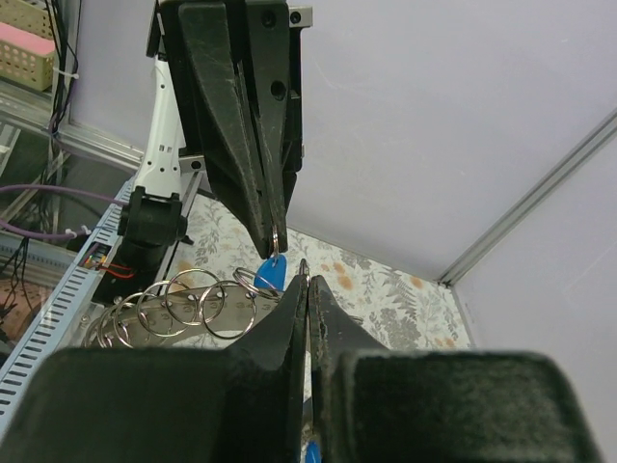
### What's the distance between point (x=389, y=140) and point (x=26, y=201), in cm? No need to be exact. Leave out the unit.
68

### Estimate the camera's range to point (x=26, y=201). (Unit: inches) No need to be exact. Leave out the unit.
24

